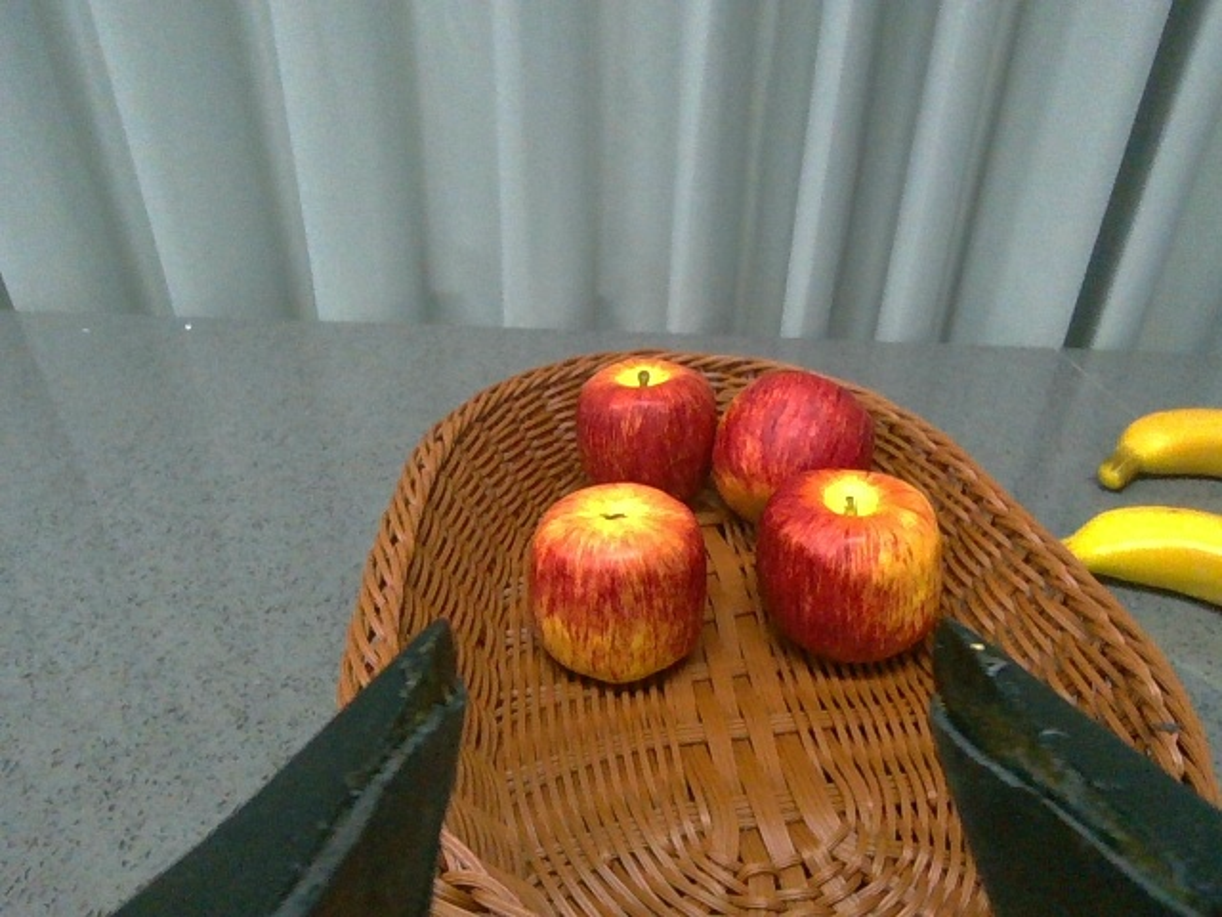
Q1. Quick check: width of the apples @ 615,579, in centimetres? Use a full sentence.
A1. The width of the apples @ 615,579 is 6.3 centimetres.

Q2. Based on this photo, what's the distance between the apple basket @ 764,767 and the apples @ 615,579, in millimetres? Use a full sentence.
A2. From the apple basket @ 764,767 to the apples @ 615,579 it is 80 millimetres.

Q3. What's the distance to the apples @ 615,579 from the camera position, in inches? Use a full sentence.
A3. From where the picture was taken, the apples @ 615,579 is about 9.8 inches away.

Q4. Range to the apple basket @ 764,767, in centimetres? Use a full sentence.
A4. Measured from the camera, the apple basket @ 764,767 is 25.3 centimetres away.

